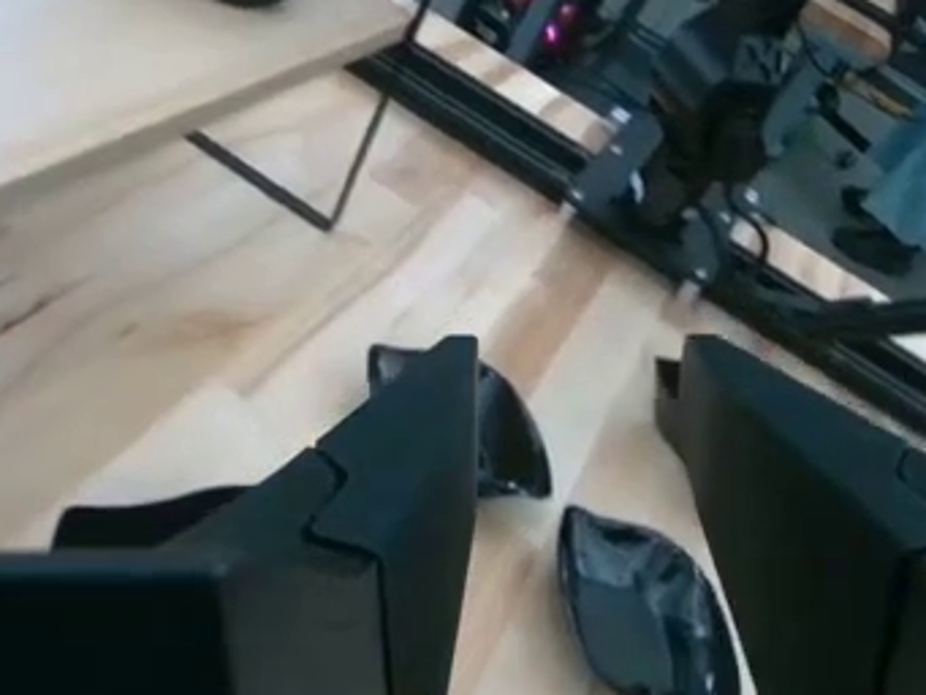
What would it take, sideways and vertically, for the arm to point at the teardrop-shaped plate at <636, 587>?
Right by 47 millimetres / down by 228 millimetres.
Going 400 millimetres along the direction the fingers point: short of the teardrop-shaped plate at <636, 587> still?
Nope.
